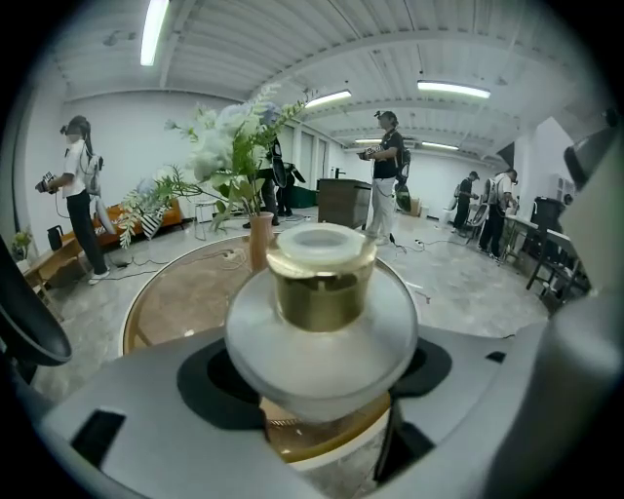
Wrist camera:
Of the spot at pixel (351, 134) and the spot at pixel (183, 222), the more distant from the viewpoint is the spot at pixel (351, 134).
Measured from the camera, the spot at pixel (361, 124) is 3.59m away.
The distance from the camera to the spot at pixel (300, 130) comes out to 3.75m.
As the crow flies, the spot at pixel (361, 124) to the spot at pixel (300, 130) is 1.87m.
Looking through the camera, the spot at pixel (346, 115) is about 3.10m away.
